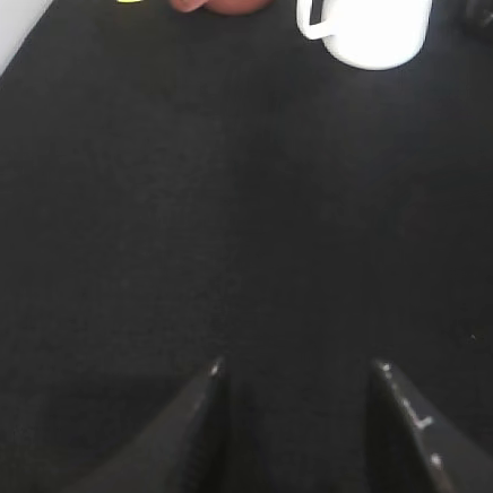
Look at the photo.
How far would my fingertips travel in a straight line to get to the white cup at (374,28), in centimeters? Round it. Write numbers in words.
Thirty-seven centimetres.

